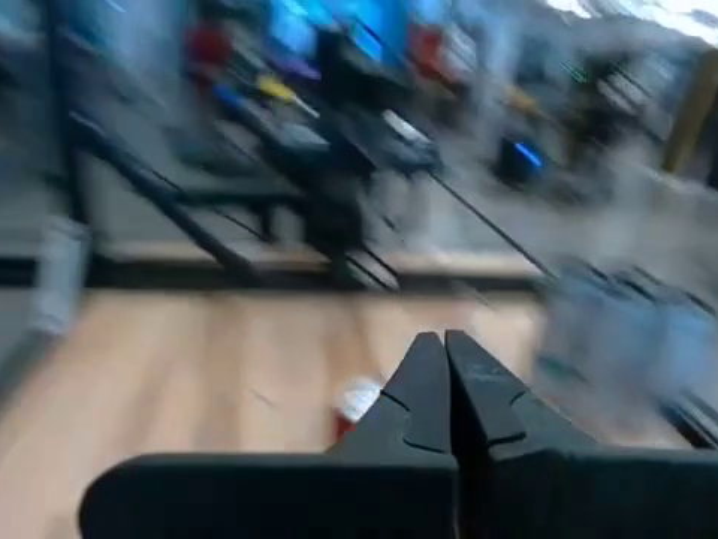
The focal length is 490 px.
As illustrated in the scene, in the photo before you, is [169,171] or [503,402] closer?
[503,402]

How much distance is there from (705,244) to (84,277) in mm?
4264

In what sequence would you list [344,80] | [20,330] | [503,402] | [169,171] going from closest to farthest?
1. [503,402]
2. [344,80]
3. [20,330]
4. [169,171]

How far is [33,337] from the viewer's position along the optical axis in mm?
620

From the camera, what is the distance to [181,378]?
570 mm

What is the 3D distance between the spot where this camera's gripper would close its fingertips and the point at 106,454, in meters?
0.46

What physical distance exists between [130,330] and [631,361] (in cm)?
61.8

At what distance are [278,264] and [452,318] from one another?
30.5cm

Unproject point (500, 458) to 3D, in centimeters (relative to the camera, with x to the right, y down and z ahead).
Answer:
(1.8, 2.3, 5.9)

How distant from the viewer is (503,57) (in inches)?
151.51

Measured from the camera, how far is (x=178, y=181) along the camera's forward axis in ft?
3.45

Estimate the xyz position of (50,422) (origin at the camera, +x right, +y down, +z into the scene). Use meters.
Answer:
(-0.302, 0.151, 0.488)

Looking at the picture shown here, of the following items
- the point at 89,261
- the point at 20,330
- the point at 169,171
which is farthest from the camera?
the point at 169,171

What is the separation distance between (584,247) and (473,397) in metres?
3.98

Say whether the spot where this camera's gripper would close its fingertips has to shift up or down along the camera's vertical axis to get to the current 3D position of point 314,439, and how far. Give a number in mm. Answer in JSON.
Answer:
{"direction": "down", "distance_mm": 154}

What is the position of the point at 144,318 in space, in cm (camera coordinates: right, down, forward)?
(-29.5, 6.7, 68.5)

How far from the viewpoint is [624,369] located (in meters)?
0.52

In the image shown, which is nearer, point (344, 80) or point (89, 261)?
point (344, 80)

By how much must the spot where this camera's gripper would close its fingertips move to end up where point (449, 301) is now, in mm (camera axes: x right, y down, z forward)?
(137, 35, 699)

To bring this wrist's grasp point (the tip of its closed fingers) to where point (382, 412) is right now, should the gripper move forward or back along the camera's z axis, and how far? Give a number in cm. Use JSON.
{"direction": "back", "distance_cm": 3.9}

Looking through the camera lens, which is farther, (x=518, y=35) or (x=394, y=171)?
(x=518, y=35)

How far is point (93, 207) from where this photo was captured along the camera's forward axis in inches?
26.98

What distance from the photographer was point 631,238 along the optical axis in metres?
3.85

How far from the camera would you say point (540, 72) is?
3878mm

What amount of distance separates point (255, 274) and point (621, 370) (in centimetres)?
54.5

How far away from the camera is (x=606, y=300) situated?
1.602 feet

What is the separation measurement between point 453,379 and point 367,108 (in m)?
0.47
